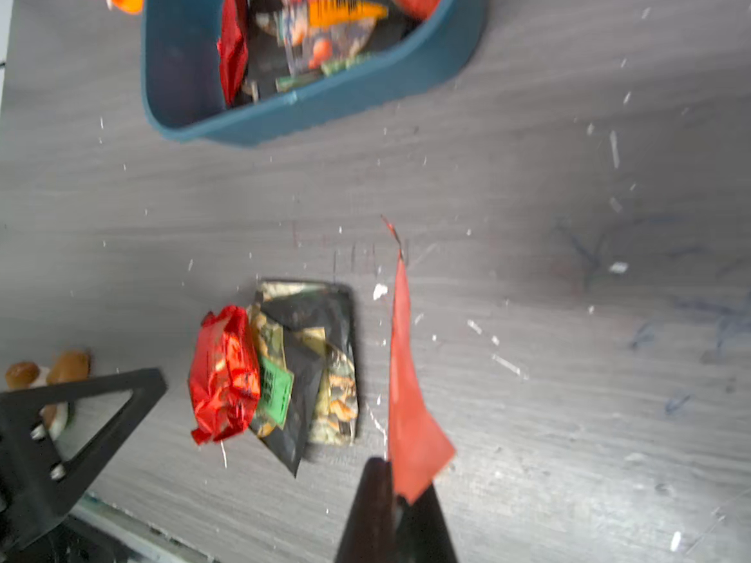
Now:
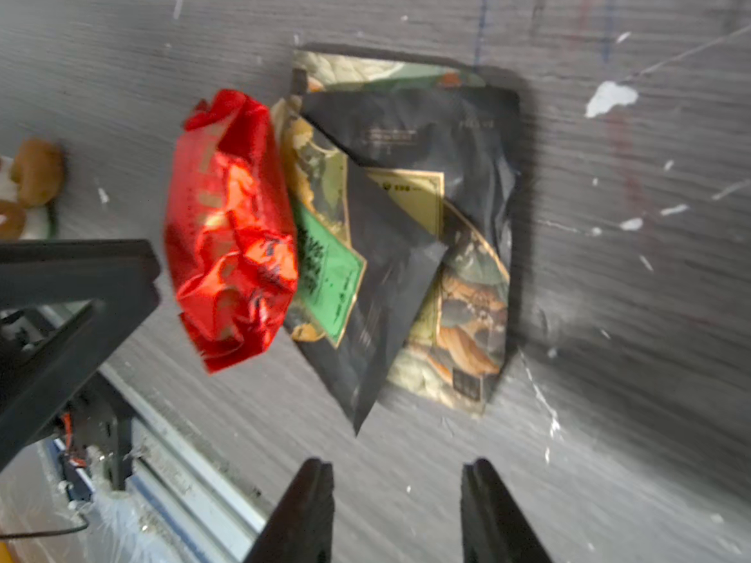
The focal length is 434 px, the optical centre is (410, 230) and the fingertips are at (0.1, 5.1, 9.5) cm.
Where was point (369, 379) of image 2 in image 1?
[300, 441]
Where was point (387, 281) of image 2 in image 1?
[303, 381]
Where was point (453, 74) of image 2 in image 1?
[324, 288]
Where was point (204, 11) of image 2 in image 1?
[205, 265]
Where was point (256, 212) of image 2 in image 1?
[240, 360]
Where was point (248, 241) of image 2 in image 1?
[235, 375]
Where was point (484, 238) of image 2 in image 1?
[343, 353]
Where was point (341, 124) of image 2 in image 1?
[279, 313]
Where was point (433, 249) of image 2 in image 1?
[320, 361]
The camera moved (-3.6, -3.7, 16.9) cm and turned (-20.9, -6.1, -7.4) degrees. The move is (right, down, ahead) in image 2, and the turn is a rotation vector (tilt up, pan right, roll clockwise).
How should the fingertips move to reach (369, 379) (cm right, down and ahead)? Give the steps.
Match in image 1: (300, 441)
Lens distortion: small, but non-square pixels can throw off triangulation
Depth by eye ≈ 13.8 cm
Right of the camera ≈ -1.3 cm
Down from the camera ≈ 4.4 cm
Offset = (right, down, depth) - fingertips = (-1.3, 4.4, 13.8) - (0.1, 5.1, 9.5) = (-1.4, -0.7, 4.3) cm
Between the fingers? no
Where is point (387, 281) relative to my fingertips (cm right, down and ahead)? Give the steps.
Match in image 1: (303, 381)
Lens distortion: small, but non-square pixels can throw off triangulation
Depth by eye ≈ 12.6 cm
Right of the camera = (x - centre x) · depth / focal length = (387 - 410) · 12.6 / 434 = -0.7 cm
Down from the camera = (y - centre y) · depth / focal length = (281 - 230) · 12.6 / 434 = 1.5 cm
Offset = (right, down, depth) - fingertips = (-0.7, 1.5, 12.6) - (0.1, 5.1, 9.5) = (-0.8, -3.6, 3.1) cm
Between the fingers? no
